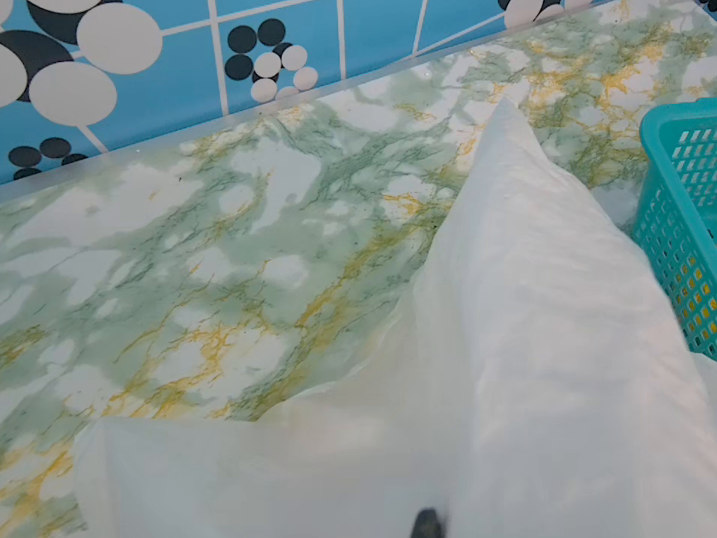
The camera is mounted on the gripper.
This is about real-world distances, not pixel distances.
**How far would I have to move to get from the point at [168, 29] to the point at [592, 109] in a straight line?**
About 0.385 metres

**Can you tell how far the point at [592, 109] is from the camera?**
About 0.473 metres

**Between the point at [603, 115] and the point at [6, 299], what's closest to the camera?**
The point at [6, 299]

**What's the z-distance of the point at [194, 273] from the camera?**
About 0.393 metres

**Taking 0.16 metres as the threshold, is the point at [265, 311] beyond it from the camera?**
Yes

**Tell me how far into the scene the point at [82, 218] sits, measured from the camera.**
About 0.415 metres

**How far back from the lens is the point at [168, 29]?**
About 0.411 metres

